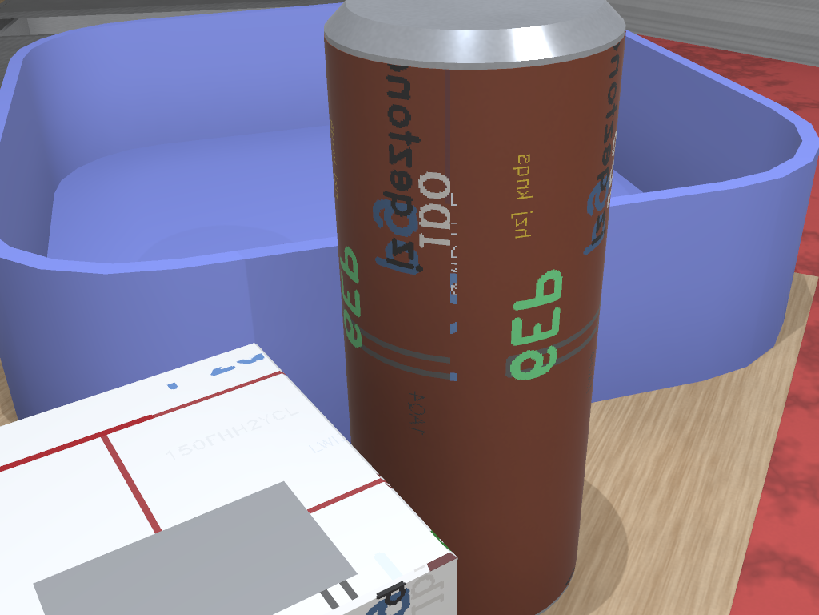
closer one? the can located at (476,267) / the spot at pixel (753,66)

the can located at (476,267)

closer one? the spot at pixel (445,444) / the spot at pixel (481,87)

the spot at pixel (481,87)

closer one? the spot at pixel (405,388) / the spot at pixel (654,186)

the spot at pixel (405,388)

closer one? the spot at pixel (31,99) / the spot at pixel (756,324)

the spot at pixel (756,324)

